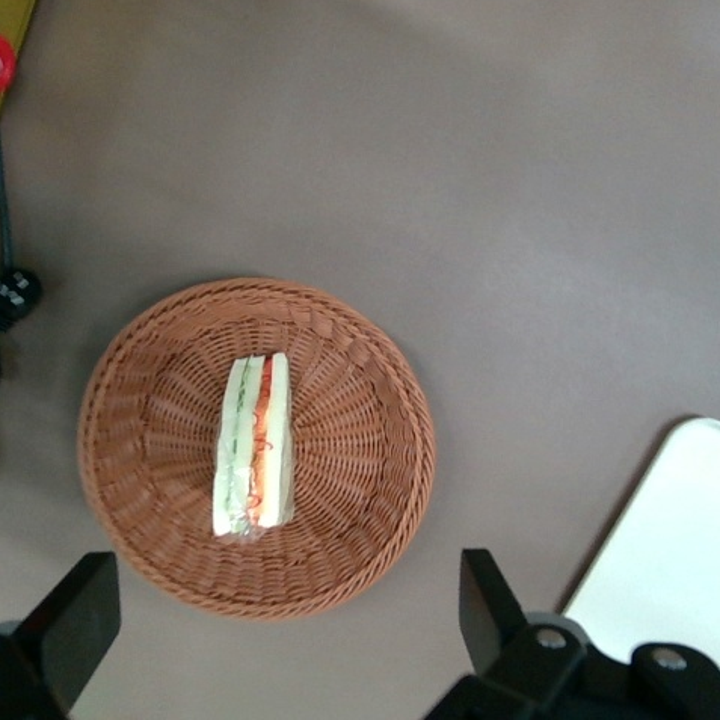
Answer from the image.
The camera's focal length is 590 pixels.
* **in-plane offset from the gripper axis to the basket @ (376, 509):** right 24 mm / down 132 mm
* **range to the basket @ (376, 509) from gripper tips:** 362 mm
